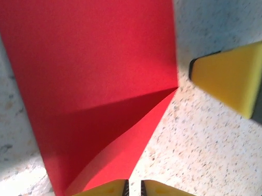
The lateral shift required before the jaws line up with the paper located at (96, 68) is 0.023 metres left.
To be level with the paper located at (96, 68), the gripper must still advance 0.051 metres.
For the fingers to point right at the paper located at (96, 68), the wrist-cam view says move up.
